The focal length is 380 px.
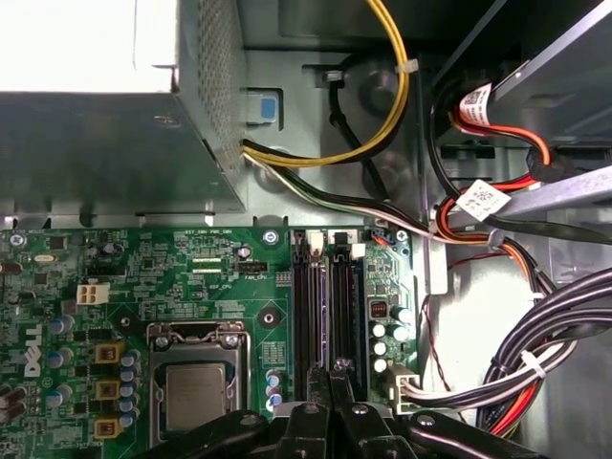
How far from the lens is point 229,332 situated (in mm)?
199

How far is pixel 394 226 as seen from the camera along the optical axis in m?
0.21

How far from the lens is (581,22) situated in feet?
0.38

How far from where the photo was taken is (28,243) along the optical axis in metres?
0.20

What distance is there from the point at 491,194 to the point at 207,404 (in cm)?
16.5

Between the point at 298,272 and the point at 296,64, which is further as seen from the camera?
the point at 296,64

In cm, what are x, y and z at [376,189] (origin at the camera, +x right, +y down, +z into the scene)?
(4.2, -2.6, 22.3)

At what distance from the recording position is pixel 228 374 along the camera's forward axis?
0.20 meters

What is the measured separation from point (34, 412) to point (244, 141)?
17.6 cm

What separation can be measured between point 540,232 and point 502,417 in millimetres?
79

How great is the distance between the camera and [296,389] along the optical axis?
198 millimetres

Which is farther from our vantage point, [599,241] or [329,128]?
[329,128]

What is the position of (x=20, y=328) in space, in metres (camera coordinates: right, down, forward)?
(-0.148, 0.049, 0.195)

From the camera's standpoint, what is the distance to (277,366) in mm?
203

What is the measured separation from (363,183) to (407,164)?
0.096 ft

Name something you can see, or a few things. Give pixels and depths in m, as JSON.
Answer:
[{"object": "large green motherboard", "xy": [144, 269], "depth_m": 0.202}]

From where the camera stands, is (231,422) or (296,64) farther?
(296,64)

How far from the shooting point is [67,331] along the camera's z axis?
0.20 m
